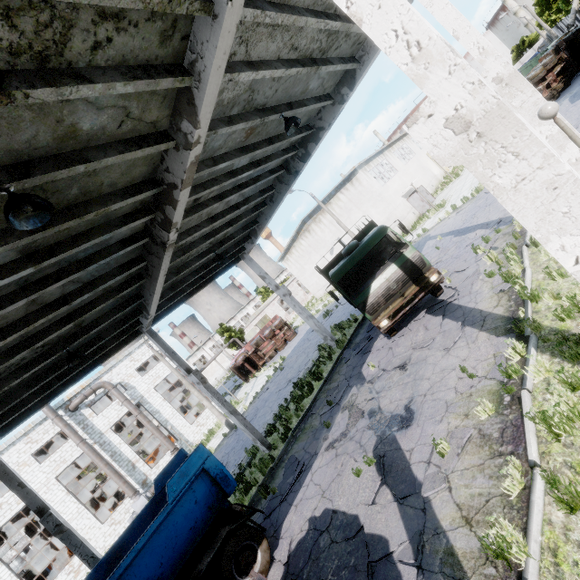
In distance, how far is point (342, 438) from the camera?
9.05 metres

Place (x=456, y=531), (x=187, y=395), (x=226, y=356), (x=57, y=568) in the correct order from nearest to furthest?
1. (x=456, y=531)
2. (x=57, y=568)
3. (x=187, y=395)
4. (x=226, y=356)

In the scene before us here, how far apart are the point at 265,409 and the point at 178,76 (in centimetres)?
1807

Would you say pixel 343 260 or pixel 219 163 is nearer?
pixel 219 163

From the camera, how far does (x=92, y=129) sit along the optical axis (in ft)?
14.2

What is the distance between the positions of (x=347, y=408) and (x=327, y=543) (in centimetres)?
438

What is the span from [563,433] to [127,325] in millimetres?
12451

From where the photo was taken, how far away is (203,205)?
9.50m

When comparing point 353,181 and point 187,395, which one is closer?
point 353,181

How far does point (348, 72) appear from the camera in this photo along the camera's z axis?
9438mm

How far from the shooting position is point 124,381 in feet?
89.0

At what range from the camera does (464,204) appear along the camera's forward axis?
64.2 feet

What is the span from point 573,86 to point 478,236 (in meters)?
19.8

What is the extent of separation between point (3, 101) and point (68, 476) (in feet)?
153

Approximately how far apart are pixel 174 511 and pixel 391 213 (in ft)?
90.9

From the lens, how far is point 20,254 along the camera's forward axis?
533 centimetres

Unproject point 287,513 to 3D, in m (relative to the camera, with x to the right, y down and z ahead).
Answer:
(-0.06, 6.34, 8.23)

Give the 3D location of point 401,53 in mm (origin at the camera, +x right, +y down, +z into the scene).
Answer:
(1179, -2507, 3080)

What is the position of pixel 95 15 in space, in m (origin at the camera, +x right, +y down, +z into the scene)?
(-2.15, -3.03, 3.20)

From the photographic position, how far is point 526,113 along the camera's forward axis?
7.78 m

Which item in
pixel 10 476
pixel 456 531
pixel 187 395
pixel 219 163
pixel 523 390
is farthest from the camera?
pixel 187 395

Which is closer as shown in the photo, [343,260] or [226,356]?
[343,260]

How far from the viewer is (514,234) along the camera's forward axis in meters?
10.1
